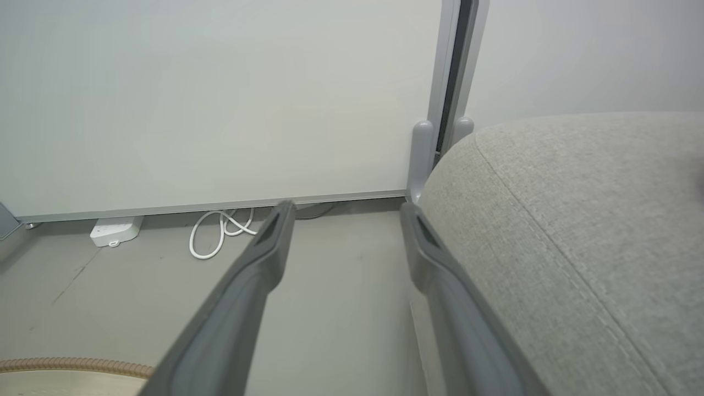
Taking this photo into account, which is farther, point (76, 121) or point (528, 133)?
point (76, 121)

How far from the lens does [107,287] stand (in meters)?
0.520

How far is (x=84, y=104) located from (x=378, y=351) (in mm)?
649

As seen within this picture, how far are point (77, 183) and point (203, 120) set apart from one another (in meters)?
0.329

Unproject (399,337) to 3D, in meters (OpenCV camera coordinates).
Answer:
(0.079, 0.231, 0.435)

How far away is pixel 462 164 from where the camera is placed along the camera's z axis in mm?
249

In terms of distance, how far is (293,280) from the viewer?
0.529 m

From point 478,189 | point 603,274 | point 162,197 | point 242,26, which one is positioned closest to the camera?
point 603,274

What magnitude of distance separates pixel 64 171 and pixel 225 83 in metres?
0.403

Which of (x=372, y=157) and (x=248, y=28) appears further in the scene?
(x=372, y=157)

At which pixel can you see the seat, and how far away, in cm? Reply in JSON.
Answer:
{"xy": [577, 219], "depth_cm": 14.7}

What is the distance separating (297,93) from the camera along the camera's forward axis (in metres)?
0.470

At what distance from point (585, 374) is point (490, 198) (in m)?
0.117

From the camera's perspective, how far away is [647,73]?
1.603ft

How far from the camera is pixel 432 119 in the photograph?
52.4 centimetres

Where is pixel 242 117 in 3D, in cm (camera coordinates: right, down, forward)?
(-19.5, -14.1, 48.8)

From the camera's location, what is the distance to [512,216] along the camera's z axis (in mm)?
175

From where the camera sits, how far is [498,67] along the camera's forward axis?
0.475m
